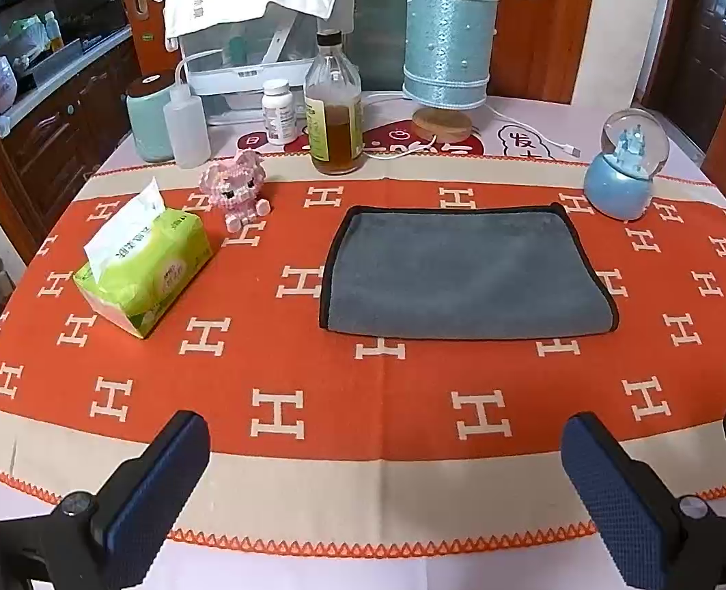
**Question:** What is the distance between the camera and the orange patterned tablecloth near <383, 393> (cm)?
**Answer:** 35.5 centimeters.

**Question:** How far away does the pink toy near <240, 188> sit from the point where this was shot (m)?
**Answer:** 0.474 meters.

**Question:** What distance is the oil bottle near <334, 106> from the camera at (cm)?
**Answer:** 48.7 centimeters.

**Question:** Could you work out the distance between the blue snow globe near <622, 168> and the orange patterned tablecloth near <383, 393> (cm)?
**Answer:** 42.2 centimeters.

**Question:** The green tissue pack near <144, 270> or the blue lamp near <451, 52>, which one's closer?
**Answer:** The green tissue pack.

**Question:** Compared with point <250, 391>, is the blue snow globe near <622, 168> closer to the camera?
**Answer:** Nope.

